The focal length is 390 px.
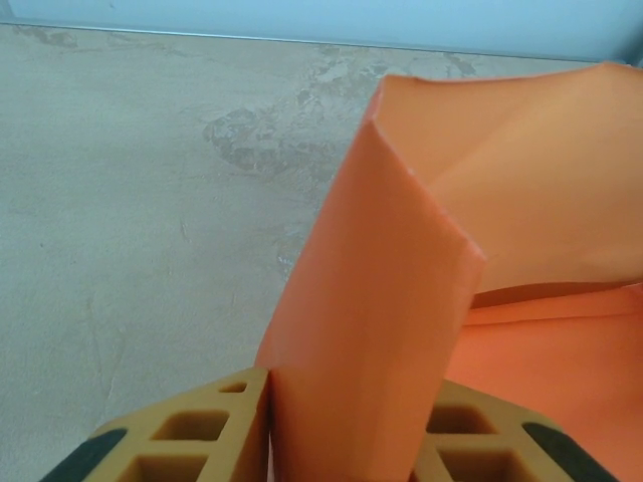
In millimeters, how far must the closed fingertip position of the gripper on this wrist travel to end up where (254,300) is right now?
176

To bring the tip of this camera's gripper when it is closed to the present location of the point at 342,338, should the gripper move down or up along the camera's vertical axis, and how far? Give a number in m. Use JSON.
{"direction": "up", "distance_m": 0.018}

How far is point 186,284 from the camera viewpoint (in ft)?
0.852

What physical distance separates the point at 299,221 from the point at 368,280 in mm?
249

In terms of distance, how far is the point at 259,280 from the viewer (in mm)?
273

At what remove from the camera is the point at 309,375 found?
71 mm

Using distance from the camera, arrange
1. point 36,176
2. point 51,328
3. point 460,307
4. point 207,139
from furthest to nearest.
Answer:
1. point 207,139
2. point 36,176
3. point 51,328
4. point 460,307

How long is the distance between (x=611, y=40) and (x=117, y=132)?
0.790 m

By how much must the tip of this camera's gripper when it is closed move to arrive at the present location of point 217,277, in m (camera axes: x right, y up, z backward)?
(-0.069, 0.008, -0.173)

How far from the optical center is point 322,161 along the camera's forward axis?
0.348 meters

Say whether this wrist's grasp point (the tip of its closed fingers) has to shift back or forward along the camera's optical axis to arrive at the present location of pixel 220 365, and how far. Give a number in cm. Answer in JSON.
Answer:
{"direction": "forward", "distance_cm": 14.3}

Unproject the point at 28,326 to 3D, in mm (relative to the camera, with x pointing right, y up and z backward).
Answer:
(-168, -51, -225)

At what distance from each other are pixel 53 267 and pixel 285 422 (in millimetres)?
234

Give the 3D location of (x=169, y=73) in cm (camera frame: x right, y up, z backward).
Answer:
(-14.1, 15.6, -36.9)

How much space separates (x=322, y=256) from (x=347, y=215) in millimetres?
11

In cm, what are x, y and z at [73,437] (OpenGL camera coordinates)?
(-12.7, -10.3, -20.1)

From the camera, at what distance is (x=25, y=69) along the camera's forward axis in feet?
1.095

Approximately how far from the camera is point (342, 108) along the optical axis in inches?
15.55

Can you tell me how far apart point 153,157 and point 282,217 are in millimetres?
115

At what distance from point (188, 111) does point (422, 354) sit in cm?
34.7

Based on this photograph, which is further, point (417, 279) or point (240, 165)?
point (240, 165)

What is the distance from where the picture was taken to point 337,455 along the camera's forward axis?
0.200 feet

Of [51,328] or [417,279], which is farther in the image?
[51,328]

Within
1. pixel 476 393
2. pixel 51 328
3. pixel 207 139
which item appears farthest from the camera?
pixel 207 139

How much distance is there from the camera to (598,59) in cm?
69.1

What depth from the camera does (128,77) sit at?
13.98 inches

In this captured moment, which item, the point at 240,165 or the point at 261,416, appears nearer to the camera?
the point at 261,416
